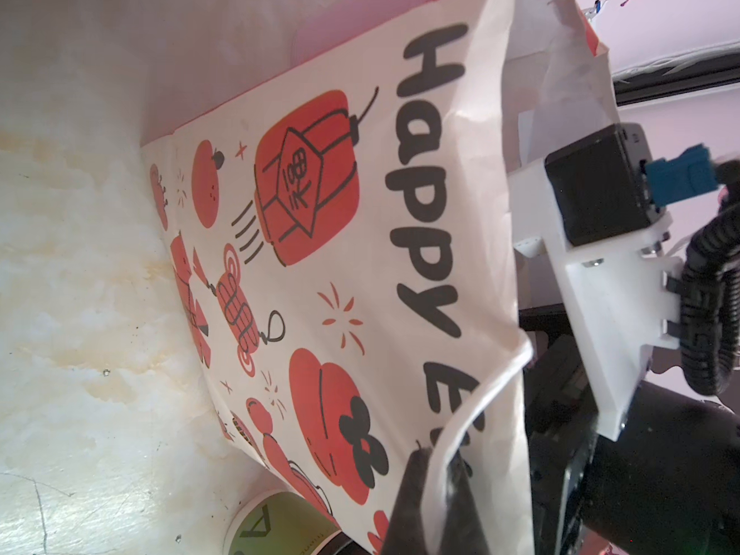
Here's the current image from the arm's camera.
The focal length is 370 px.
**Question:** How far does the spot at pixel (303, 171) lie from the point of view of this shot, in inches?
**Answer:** 4.6

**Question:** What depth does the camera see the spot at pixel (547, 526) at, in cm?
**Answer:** 10.9

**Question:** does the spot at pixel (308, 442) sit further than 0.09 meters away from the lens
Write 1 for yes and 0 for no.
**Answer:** 1

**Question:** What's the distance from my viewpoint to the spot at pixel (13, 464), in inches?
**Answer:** 9.4

